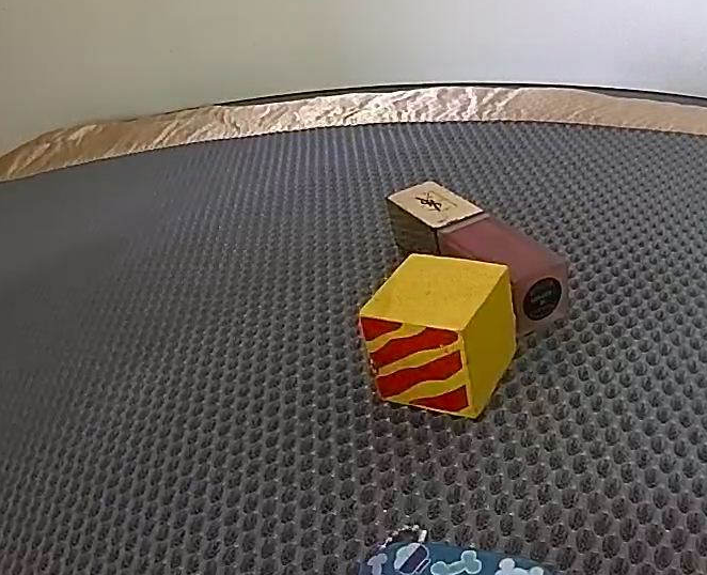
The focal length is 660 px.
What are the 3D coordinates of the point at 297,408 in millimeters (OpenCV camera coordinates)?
(-17, 36, 198)

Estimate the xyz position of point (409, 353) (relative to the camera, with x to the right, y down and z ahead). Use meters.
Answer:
(0.015, 0.017, 0.176)

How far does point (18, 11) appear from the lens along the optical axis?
59.9 centimetres

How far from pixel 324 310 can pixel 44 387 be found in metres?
0.121

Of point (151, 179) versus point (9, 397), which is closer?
point (9, 397)

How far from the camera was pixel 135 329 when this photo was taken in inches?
10.49

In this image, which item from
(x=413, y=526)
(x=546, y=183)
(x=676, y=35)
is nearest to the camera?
(x=413, y=526)

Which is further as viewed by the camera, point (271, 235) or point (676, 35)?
point (676, 35)

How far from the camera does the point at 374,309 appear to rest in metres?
0.178

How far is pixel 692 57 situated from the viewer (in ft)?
1.278

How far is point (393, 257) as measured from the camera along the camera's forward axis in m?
0.260

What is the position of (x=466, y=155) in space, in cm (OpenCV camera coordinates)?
(5.3, -6.8, 32.7)

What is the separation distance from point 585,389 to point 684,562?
0.061 metres

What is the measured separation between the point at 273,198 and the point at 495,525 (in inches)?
9.06

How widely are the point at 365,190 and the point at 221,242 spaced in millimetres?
71

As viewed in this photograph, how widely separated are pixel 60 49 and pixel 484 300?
0.608 meters

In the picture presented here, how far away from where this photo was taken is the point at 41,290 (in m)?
0.336

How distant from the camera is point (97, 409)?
22.9 centimetres

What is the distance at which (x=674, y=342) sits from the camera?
186mm

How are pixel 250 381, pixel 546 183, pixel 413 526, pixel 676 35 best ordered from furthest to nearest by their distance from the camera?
pixel 676 35 > pixel 546 183 > pixel 250 381 > pixel 413 526

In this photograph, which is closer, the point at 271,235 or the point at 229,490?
the point at 229,490

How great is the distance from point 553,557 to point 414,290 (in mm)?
80

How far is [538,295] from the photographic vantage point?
19.6 centimetres
